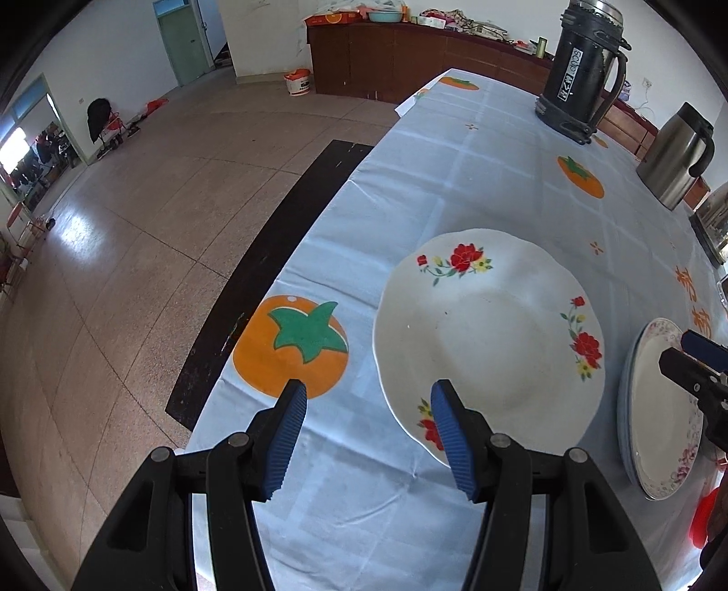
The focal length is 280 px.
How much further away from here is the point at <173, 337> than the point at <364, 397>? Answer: Something like 91.4 cm.
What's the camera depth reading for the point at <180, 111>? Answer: Estimated at 236.0 cm.
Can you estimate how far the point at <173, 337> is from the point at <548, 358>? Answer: Looks like 140.3 cm.
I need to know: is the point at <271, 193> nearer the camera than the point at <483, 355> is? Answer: No.
